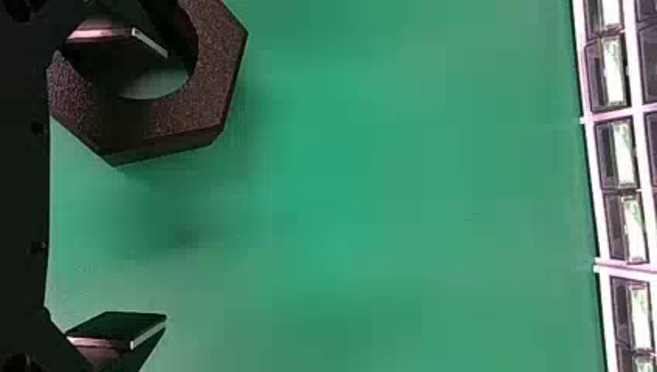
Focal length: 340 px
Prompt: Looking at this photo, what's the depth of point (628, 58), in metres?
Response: Roughly 0.327 metres.

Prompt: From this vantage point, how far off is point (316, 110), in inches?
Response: Roughly 9.5 inches.

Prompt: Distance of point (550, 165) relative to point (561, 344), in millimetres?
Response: Roughly 189 millimetres.

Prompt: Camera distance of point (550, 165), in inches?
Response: Roughly 13.7 inches.

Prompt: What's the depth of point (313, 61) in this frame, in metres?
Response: Roughly 0.242 metres.

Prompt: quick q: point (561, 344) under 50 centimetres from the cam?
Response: Yes.

